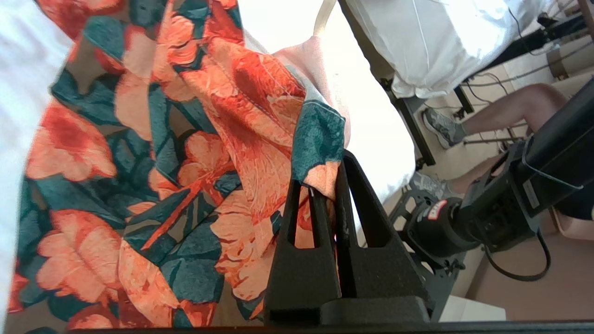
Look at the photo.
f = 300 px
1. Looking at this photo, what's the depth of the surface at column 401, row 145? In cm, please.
approx. 56.5 centimeters
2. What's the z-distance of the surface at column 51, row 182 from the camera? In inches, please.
approx. 10.5 inches
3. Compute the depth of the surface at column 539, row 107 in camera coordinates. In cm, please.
approx. 120.2 centimeters
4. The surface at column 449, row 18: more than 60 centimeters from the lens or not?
yep
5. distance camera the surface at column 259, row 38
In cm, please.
approx. 44.2 centimeters
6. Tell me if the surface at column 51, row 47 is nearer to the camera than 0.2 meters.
nope
